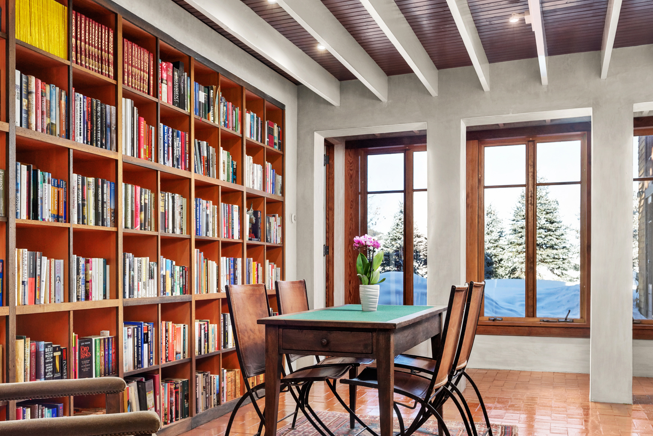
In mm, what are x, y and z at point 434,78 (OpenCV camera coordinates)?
(1056, -1369, 6618)

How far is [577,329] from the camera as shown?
7371 millimetres

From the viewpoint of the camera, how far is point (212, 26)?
207 inches

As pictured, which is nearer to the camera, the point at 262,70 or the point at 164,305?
the point at 164,305

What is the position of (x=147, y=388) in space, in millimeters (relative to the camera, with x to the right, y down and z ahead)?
(-1183, 1125, 4109)

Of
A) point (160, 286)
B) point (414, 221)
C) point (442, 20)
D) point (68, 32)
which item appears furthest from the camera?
point (414, 221)

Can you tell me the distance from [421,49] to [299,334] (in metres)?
3.73

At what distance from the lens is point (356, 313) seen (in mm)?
3771

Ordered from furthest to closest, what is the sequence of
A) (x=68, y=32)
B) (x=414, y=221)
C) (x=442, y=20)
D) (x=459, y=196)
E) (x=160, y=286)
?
(x=414, y=221) > (x=459, y=196) > (x=442, y=20) > (x=160, y=286) > (x=68, y=32)

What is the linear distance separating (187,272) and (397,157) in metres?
4.16

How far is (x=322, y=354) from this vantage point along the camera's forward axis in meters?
3.14

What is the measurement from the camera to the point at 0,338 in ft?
9.91

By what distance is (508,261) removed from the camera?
7.80m

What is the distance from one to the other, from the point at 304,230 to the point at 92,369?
352 cm

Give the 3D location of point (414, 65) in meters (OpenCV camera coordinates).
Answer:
(0.75, -1.32, 5.79)

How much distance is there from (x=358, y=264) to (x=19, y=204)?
199 cm

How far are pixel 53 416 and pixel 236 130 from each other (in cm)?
315

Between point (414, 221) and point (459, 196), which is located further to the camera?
point (414, 221)

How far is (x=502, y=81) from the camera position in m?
6.60

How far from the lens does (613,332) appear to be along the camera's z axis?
604cm

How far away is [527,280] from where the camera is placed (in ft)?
25.4

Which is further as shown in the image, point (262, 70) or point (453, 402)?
point (262, 70)

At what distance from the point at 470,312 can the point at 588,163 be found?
459cm
